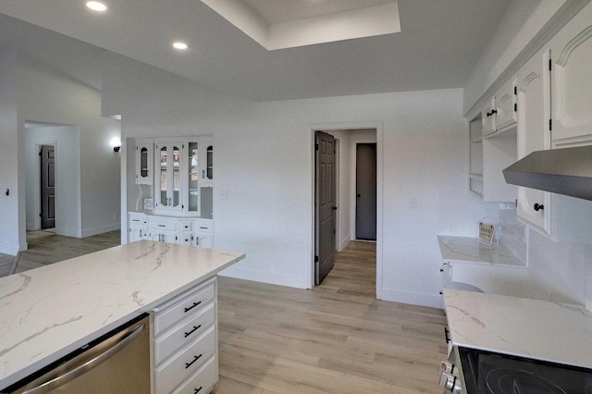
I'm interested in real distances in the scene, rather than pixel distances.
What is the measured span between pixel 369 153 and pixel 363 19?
4.94m

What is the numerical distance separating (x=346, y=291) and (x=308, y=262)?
60 centimetres

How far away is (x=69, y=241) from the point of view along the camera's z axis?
6602 mm

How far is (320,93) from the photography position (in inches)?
145

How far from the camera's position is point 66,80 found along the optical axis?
651 centimetres

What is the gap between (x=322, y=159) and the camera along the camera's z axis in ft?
14.2

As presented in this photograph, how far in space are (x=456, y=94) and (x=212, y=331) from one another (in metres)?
3.28

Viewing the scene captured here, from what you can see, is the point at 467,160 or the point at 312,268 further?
the point at 312,268

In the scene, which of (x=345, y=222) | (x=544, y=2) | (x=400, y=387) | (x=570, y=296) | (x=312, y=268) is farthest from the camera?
(x=345, y=222)

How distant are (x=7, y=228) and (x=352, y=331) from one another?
6518 mm

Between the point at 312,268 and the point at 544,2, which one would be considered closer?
the point at 544,2

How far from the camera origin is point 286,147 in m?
4.12

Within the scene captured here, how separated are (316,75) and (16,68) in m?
5.79

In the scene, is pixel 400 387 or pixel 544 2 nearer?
pixel 544 2

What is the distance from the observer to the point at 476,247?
3.00 meters

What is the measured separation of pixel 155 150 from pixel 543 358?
5.18 meters

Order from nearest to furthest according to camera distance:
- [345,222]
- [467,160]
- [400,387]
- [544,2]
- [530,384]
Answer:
[530,384] < [544,2] < [400,387] < [467,160] < [345,222]

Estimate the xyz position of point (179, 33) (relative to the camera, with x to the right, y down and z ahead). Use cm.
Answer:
(-74, -104, 204)

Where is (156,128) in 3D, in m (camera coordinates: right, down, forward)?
(-2.14, -1.06, 4.91)

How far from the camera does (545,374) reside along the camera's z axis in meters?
1.07

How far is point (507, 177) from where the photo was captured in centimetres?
114

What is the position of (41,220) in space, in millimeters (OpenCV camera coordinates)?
(-6154, 570, 7719)

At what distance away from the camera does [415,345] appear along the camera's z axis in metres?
2.78
